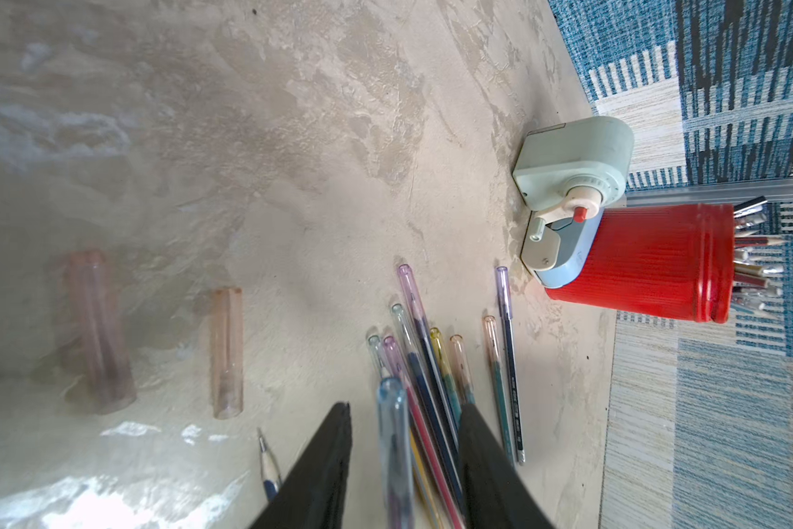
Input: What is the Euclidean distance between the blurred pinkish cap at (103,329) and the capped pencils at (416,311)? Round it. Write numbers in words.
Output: fourteen centimetres
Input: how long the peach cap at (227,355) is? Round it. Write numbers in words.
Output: five centimetres
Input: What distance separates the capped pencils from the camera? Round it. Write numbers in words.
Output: nineteen centimetres
